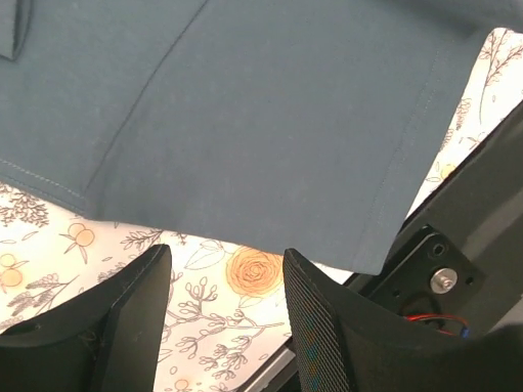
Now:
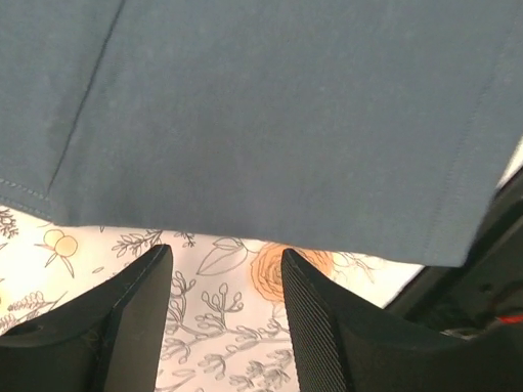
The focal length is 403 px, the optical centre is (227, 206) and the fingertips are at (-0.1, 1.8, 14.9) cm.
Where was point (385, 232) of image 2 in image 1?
[326, 245]
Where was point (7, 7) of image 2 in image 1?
[77, 57]
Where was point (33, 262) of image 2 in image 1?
[55, 248]
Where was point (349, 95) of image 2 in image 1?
[307, 143]
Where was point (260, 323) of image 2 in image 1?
[229, 312]
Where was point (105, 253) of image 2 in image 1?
[115, 245]
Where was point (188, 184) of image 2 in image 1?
[187, 196]
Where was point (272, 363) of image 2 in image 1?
[235, 347]
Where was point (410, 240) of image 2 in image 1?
[344, 252]
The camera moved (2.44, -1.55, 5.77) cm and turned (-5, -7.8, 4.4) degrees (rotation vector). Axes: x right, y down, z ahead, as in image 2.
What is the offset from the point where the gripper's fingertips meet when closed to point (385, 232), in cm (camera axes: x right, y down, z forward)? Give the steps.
Match in image 1: (326, 245)
Lens distortion: small
Without the rotation = (326, 245) rotated by (5, 7.8, -4.4) degrees = (388, 200)
Shift in y = 200 − 232 = -32 px
Pixels from centre = 200 − 206 = -6 px
Depth = (focal length × move down − pixels from centre × move ahead) / shift = (403 × (-1.55) − (-6) × 5.77) / (-32) = (-624.65 − (-34.62)) / (-32) = -590.03 / (-32) = 18.4 cm
Right of the camera = (x − centre x) × depth / focal length = (385 − 227) × 18.4 / 403 = 7.2 cm
Down from the camera = (y − centre y) × depth / focal length = (232 − 206) × 18.4 / 403 = 1.2 cm
Offset = (right, down, depth) − fingertips = (7.2, 1.2, 18.4) − (-0.1, 1.8, 14.9) = (7.3, -0.6, 3.5) cm
If I closed now, would that point be between the fingertips? no
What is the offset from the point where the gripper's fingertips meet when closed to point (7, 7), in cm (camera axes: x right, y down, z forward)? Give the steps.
Match in image 1: (77, 57)
Lens distortion: small
Without the rotation = (77, 57) rotated by (5, 7.8, -4.4) degrees = (121, 33)
Shift in x = 121 − 7 = 114 px
Pixels from centre = 121 − 227 = -106 px
Depth = (focal length × move right − pixels from centre × move ahead) / shift = (403 × 2.44 − (-106) × 5.77) / 114 = (983.32 − (-611.62)) / 114 = 1594.94 / 114 = 14.0 cm
Right of the camera ≈ -7.8 cm
Down from the camera ≈ -7.0 cm
Offset = (right, down, depth) − fingertips = (-7.8, -7.0, 14.0) − (-0.1, 1.8, 14.9) = (-7.7, -8.8, -0.9) cm
If I closed now, would that point be between the fingertips? no
